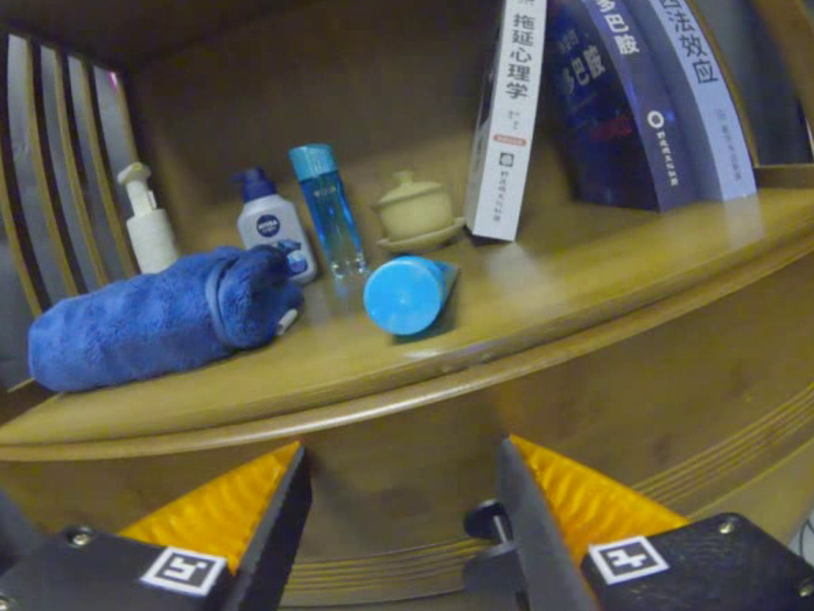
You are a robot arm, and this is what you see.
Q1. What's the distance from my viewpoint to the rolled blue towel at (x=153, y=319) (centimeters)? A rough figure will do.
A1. About 21 centimeters from the camera.

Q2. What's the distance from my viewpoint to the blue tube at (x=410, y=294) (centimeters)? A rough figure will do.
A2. About 17 centimeters from the camera.

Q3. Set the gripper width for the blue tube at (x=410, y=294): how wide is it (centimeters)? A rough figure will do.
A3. Approximately 3 centimeters.

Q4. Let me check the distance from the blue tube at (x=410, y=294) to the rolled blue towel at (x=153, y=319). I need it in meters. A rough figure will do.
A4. Around 0.14 meters.

